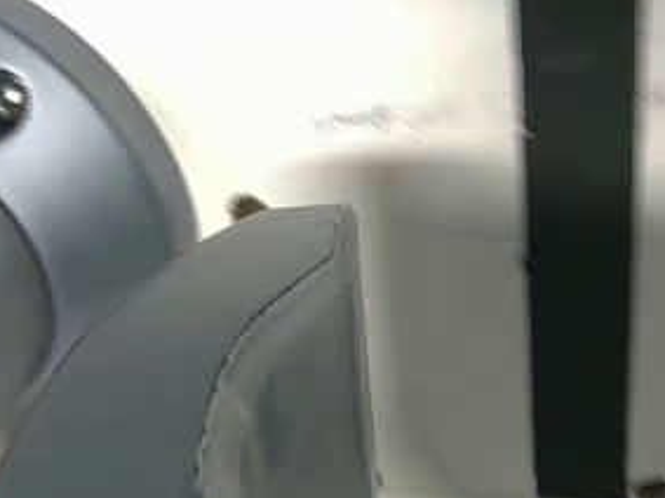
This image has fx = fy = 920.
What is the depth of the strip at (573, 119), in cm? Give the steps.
Real size ≈ 1.9 cm
Edge pixels: (522, 119), (637, 119)
Size in pixels = 637 - 522 = 115 px
Distance = focal length * real size / size in pixels = 920 * 1.9 / 115 = 15.2 cm
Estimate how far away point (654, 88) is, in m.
0.149
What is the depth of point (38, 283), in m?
0.169
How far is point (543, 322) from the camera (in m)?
0.179
